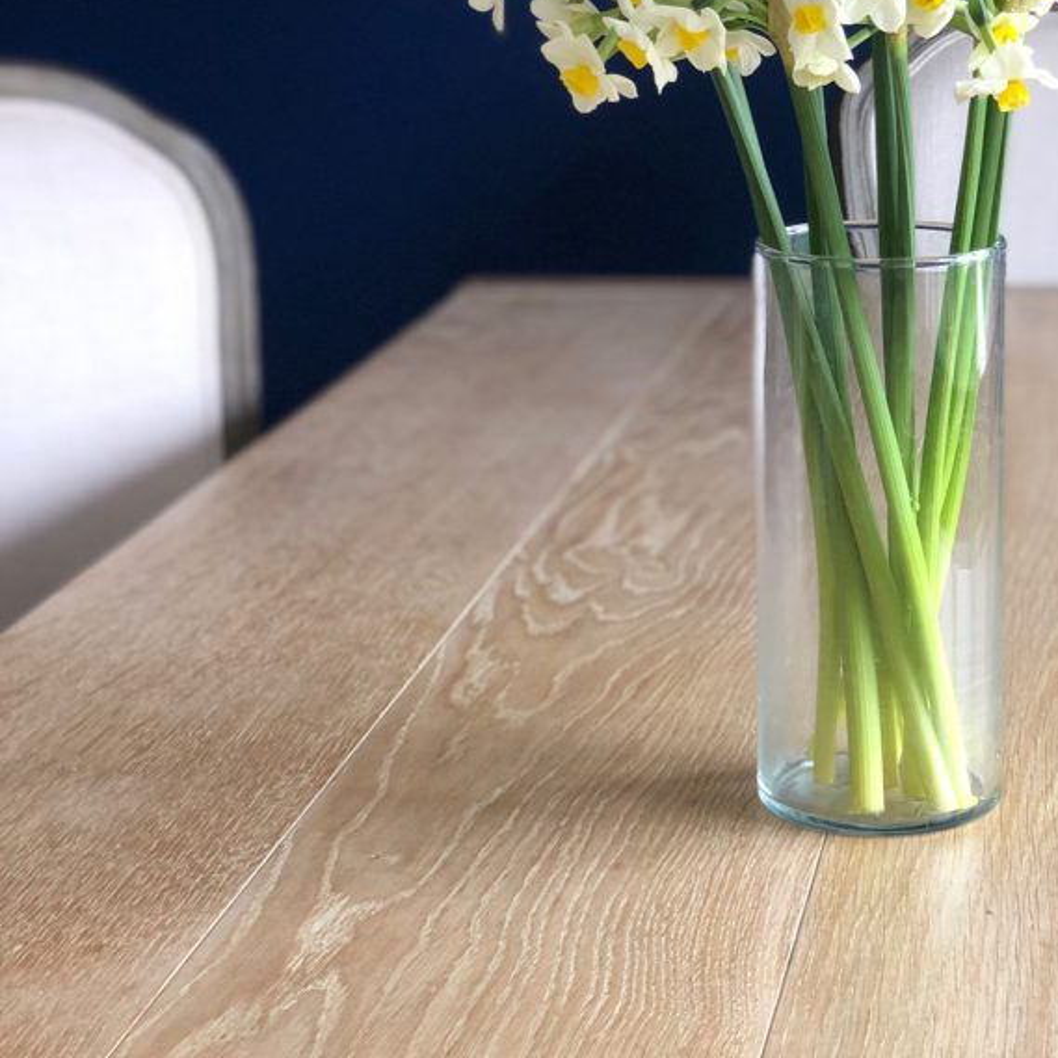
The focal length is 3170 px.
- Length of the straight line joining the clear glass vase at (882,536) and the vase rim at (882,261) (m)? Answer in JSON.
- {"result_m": 0.1}
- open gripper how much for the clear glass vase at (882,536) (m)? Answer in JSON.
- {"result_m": 0.1}
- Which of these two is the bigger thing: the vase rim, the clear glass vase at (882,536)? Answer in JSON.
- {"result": "clear glass vase"}
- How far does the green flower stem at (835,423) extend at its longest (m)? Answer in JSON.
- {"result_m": 0.3}
